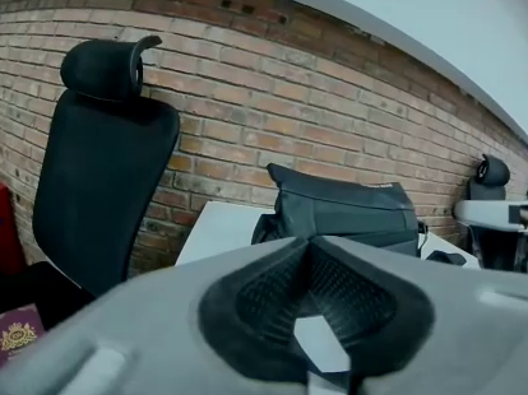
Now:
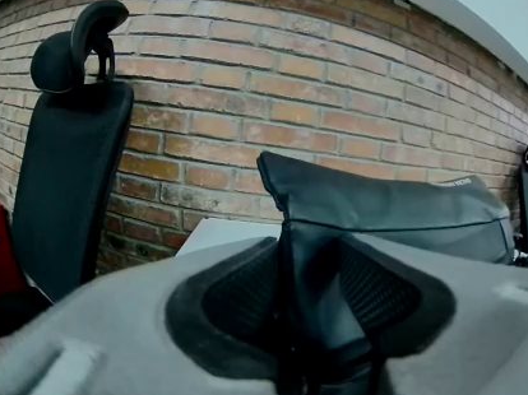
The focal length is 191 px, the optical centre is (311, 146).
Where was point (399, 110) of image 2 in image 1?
[363, 127]
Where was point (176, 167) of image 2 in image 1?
[189, 161]
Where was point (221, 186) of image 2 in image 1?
[223, 177]
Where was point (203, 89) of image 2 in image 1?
[214, 102]
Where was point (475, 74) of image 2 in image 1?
[434, 100]
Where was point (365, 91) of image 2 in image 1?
[337, 112]
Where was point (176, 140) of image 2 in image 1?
[190, 140]
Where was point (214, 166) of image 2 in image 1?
[219, 161]
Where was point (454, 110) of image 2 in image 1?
[411, 129]
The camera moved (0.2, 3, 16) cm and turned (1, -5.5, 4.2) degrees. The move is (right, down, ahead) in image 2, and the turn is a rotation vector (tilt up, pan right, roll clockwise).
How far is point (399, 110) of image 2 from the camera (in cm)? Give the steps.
Same point in image 1: (363, 127)
Lens distortion: too large to triangulate
Estimated depth ≈ 51.1 cm
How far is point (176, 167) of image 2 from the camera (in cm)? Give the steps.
Same point in image 1: (189, 161)
Lens distortion: too large to triangulate
Estimated depth ≈ 39.2 cm
